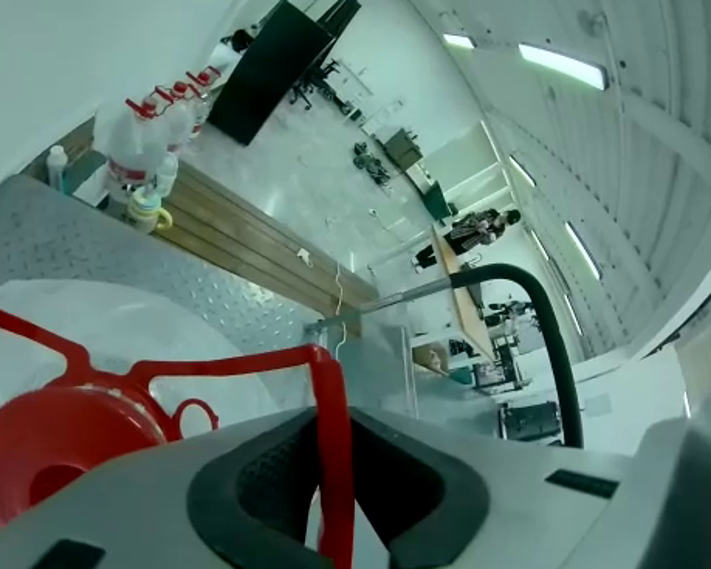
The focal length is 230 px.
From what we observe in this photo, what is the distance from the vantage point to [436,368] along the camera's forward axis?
6.770ft

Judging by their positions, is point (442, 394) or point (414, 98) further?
point (414, 98)

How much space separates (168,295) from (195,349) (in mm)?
149

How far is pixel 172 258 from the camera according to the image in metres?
0.49

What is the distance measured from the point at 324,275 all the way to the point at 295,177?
3.397ft

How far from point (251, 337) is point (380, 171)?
12.348ft

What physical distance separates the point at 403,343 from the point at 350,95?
17.880 feet

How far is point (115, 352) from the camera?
31.3 cm

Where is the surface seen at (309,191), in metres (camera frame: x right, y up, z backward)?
(-0.414, 0.863, -2.053)

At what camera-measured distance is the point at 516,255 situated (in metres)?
5.85

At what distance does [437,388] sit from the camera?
6.204 feet

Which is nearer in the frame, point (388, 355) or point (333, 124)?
point (388, 355)

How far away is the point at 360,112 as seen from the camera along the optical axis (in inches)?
177.51

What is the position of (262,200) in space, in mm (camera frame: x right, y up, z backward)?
(-643, 599, -1522)

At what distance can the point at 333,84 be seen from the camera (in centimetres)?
392.8

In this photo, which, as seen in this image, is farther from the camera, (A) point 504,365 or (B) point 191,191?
(A) point 504,365

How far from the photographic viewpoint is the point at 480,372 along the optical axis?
116.64 inches
